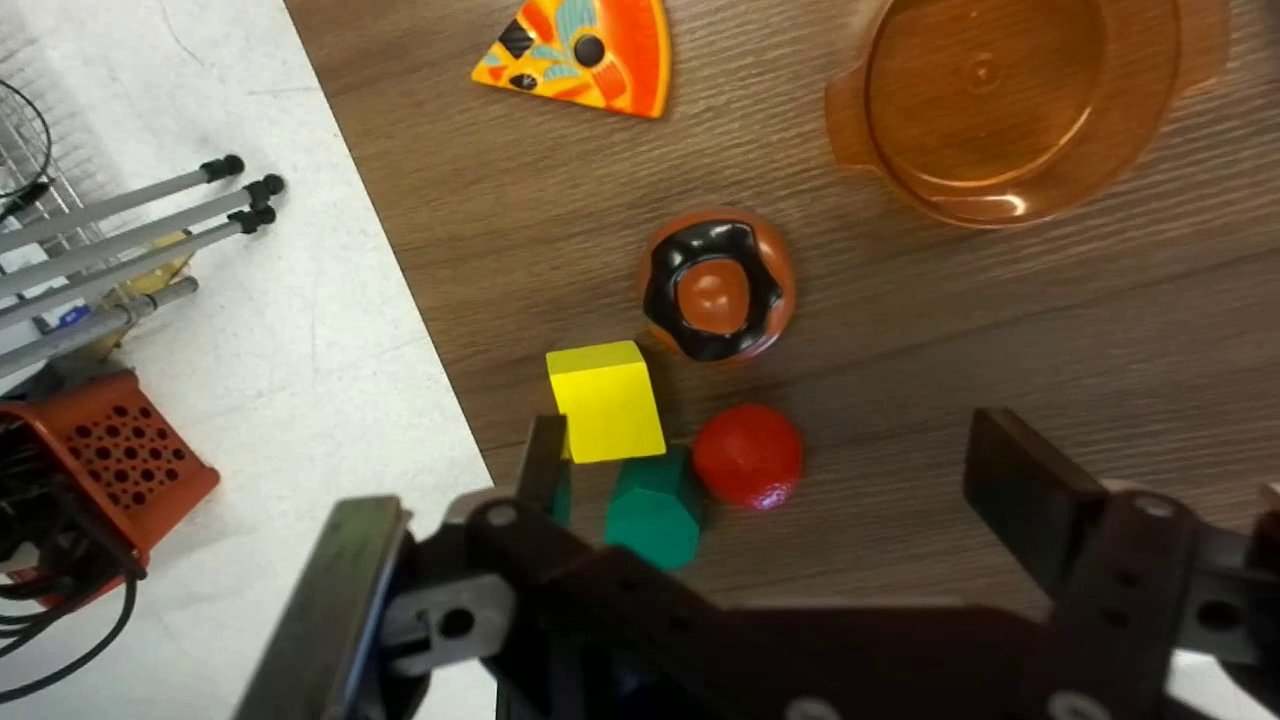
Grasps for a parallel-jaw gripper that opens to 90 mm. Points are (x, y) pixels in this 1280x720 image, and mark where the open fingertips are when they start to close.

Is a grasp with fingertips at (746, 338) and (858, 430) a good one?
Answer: No

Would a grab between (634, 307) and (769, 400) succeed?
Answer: No

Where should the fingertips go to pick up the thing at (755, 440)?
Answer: [[752, 516], [753, 352]]

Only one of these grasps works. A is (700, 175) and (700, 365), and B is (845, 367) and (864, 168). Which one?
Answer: A

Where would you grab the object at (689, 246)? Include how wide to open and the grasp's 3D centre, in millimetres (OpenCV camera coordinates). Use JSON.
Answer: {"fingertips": [[616, 251], [821, 300]], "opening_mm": 80, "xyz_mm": [30, -32, 278]}

